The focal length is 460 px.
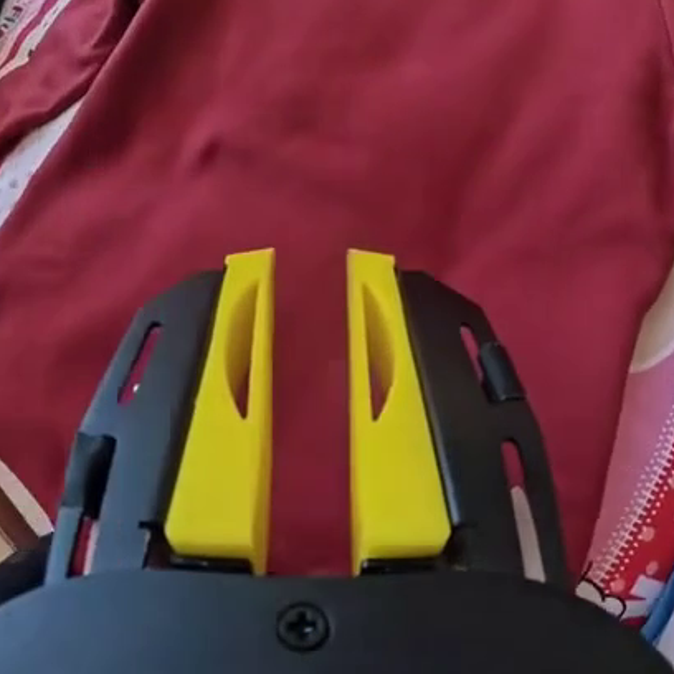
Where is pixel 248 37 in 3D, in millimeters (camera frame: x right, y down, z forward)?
(-58, -200, 265)

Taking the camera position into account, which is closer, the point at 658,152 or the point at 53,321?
the point at 658,152

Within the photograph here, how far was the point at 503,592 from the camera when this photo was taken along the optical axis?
0.053 meters

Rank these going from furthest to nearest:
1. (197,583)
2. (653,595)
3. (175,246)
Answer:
(175,246) > (653,595) > (197,583)

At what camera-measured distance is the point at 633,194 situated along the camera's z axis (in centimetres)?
20.5

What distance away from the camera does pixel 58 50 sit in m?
0.318

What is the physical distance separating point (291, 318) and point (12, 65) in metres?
0.435

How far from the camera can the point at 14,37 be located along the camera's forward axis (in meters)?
0.366

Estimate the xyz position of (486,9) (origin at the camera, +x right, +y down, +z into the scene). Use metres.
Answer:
(0.101, -0.206, 0.241)

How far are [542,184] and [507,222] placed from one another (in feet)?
0.096

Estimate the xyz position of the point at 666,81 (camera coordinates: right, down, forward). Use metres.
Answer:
(0.189, -0.134, 0.196)

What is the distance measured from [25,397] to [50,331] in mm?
49

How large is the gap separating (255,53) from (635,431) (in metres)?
0.314

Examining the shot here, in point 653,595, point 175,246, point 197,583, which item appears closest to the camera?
point 197,583

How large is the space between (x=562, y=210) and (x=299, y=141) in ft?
0.503

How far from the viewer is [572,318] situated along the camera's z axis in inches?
8.34

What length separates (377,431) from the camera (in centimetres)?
7.9

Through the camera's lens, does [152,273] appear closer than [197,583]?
No

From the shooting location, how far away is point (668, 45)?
0.194 m

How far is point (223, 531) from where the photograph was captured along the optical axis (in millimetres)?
64

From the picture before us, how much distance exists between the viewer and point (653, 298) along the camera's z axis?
0.665 feet

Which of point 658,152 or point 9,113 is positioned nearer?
point 658,152

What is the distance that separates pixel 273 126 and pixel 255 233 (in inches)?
2.75
